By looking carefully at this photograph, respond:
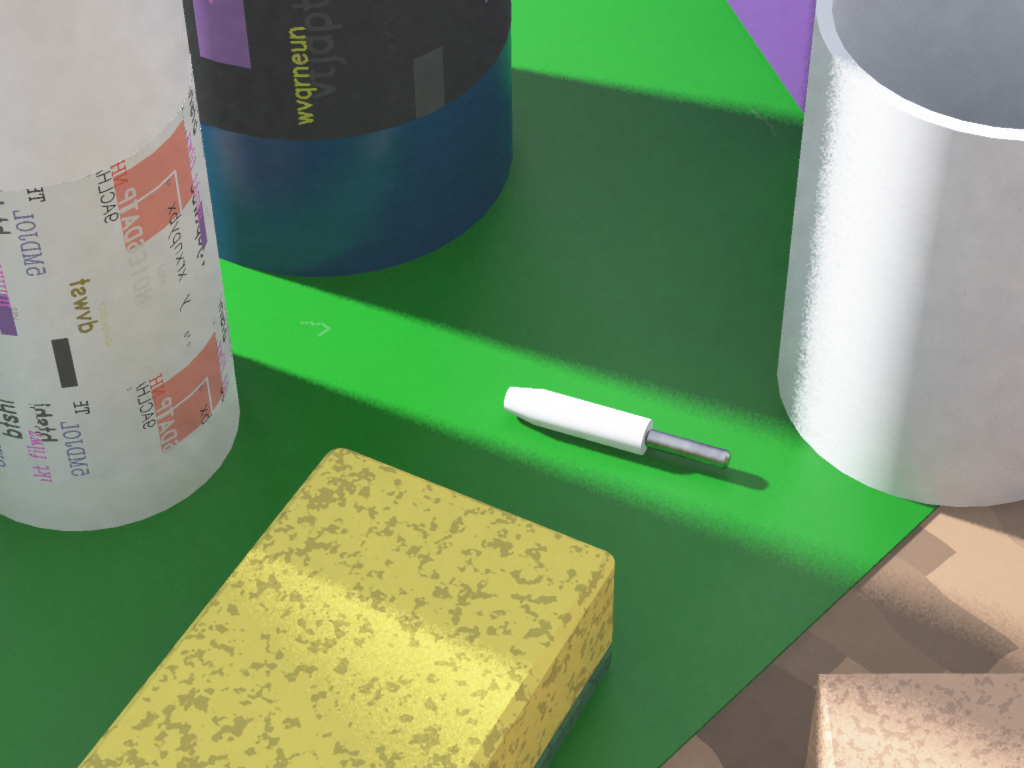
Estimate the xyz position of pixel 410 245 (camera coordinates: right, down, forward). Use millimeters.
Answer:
(-23, -31, 509)

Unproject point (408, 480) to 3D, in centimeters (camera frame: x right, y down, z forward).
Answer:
(-1.9, 1.8, 42.2)

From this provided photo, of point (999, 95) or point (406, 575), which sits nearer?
point (406, 575)

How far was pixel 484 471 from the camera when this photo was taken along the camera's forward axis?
0.467 m

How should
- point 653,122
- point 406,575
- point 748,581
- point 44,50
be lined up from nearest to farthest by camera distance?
point 44,50
point 406,575
point 748,581
point 653,122

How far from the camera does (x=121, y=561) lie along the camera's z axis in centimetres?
45.1

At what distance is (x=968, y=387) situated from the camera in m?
0.434

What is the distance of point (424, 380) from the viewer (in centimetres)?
48.6

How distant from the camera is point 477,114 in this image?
0.500 meters

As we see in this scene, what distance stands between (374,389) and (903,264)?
0.124 metres

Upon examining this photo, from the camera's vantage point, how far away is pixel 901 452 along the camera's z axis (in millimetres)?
452

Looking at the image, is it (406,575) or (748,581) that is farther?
(748,581)

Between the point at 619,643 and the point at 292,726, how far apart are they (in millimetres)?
79

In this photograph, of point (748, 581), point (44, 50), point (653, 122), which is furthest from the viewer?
point (653, 122)

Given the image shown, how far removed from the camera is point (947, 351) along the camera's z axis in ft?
1.406

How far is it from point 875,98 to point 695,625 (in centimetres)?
10.9

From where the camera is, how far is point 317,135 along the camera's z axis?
479 millimetres

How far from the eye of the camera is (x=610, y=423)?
18.35 inches

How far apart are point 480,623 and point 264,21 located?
139 mm

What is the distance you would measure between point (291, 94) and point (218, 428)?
72mm

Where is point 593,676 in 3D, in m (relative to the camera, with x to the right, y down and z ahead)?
(0.015, 0.055, 0.423)

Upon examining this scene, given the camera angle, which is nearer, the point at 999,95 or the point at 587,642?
the point at 587,642

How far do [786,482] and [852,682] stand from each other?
88mm
